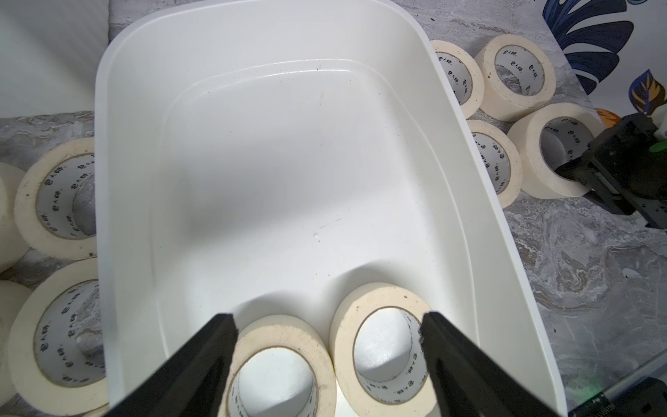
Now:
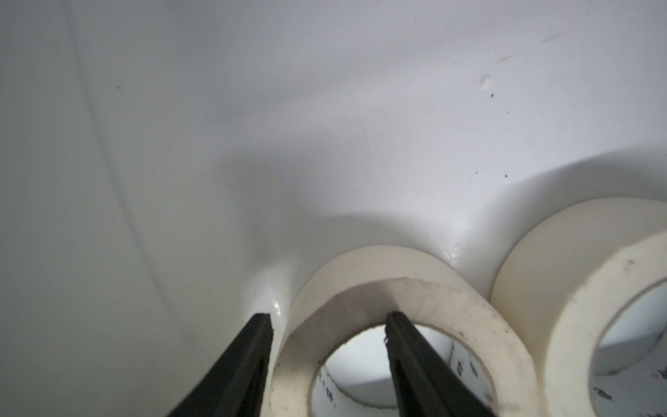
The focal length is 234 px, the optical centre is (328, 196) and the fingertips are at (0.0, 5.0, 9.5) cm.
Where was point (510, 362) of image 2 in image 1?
[321, 361]
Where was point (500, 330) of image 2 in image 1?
[315, 345]
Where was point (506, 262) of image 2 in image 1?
[334, 316]
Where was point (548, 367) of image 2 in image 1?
[335, 360]
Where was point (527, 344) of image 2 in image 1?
[329, 351]
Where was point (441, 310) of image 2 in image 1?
[290, 338]
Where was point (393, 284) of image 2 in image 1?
[269, 328]
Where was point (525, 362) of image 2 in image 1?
[327, 360]
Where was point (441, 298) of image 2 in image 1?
[290, 332]
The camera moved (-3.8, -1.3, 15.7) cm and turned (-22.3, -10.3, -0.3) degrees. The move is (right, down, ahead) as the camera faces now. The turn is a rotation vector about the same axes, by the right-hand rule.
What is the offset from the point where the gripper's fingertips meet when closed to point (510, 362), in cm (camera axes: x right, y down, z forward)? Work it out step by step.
In image 1: (321, 361)
Lens distortion: small
Corrected for the turn = (321, 361) rotated by (22.3, 10.3, 0.3) degrees = (361, 250)
Shift in x = 361 - 510 = -149 px
Pixels from centre = 361 - 328 = 33 px
Depth = (focal length · move right - pixels from centre · move ahead) / shift = (234 · (-3.8) - 33 · 15.7) / (-149) = (-889.2 - 518.1) / (-149) = -1407.3 / (-149) = 9.4 cm
Right of the camera ≈ 7.4 cm
Down from the camera ≈ 6.3 cm
Offset = (right, down, depth) - fingertips = (7.4, 6.3, 9.4) - (0.0, 5.0, 9.5) = (7.4, 1.3, -0.1) cm
Between the fingers? no
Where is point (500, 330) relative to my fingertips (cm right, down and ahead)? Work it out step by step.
In image 1: (315, 345)
Lens distortion: small
Corrected for the turn = (315, 345) rotated by (22.3, 10.3, 0.3) degrees = (356, 238)
Shift in x = 356 - 500 = -144 px
Pixels from centre = 356 - 328 = 28 px
Depth = (focal length · move right - pixels from centre · move ahead) / shift = (234 · (-3.8) - 28 · 15.7) / (-144) = (-889.2 - 439.6) / (-144) = -1328.8 / (-144) = 9.2 cm
Right of the camera ≈ 6.8 cm
Down from the camera ≈ 5.0 cm
Offset = (right, down, depth) - fingertips = (6.8, 5.0, 9.2) - (0.0, 5.0, 9.5) = (6.8, 0.0, -0.3) cm
Between the fingers? no
